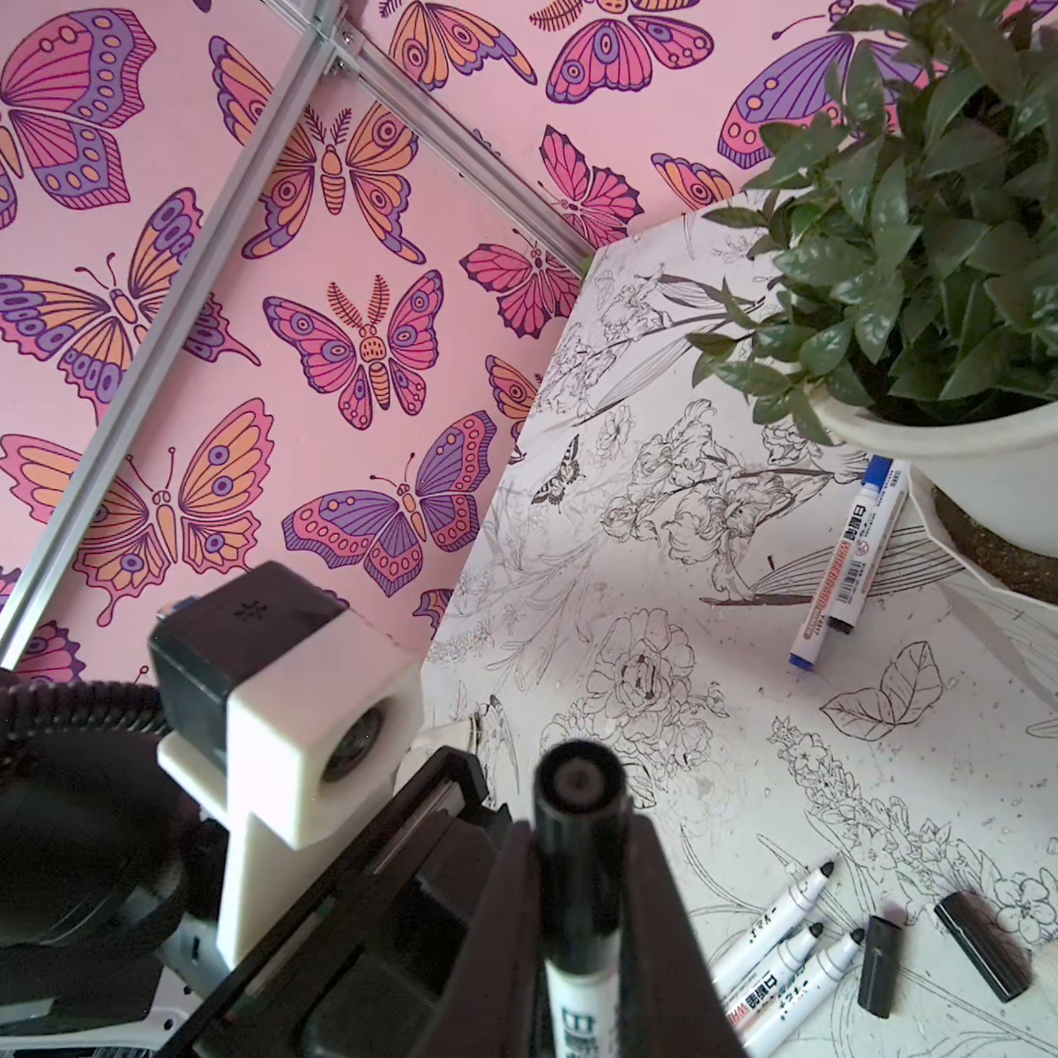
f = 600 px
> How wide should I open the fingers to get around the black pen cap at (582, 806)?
Around 1.1 cm.
